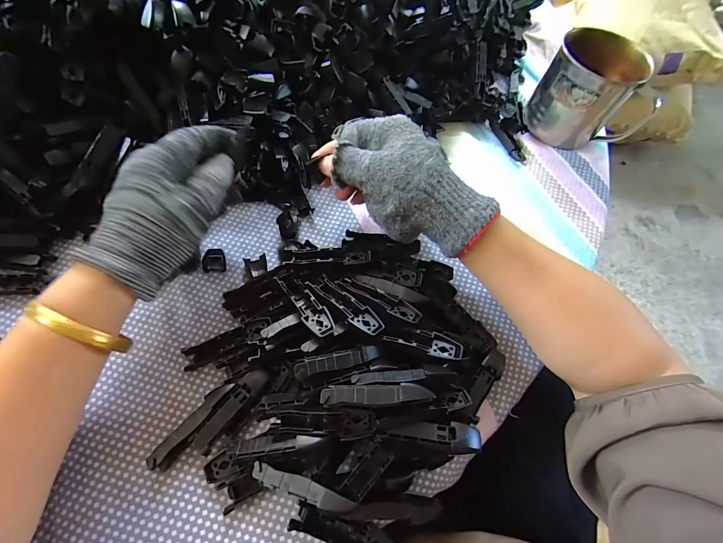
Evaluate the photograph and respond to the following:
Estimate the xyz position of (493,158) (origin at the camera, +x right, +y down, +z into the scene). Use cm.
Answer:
(15.3, -13.1, 39.6)

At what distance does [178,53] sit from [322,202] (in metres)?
0.175

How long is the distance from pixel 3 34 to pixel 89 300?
0.232 m

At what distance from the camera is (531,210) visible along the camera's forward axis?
37.1 centimetres

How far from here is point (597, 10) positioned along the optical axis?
1388mm

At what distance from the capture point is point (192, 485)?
23.1cm

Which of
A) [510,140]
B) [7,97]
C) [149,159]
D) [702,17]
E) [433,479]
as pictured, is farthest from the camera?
[702,17]

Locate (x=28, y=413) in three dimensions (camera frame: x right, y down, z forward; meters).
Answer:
(-0.177, 0.075, 0.182)

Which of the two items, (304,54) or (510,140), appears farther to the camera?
(510,140)

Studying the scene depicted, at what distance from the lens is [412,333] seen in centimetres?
24.3

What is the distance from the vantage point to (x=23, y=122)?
0.285 meters

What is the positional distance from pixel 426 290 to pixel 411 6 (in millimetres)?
305

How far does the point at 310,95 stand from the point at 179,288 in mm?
220

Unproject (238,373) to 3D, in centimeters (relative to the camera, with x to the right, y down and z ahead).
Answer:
(-9.1, 7.6, 25.3)

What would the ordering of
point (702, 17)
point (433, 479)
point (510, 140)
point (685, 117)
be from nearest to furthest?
point (433, 479) < point (510, 140) < point (702, 17) < point (685, 117)

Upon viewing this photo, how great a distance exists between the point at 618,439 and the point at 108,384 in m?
0.366

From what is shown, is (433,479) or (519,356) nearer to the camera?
(433,479)

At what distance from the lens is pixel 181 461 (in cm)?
23.5

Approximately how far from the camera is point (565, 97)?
367 mm

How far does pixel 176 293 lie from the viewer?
288 millimetres

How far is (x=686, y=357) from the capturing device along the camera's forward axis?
1.226 metres

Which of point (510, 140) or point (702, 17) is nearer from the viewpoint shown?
point (510, 140)

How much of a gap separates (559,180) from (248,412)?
0.391 metres
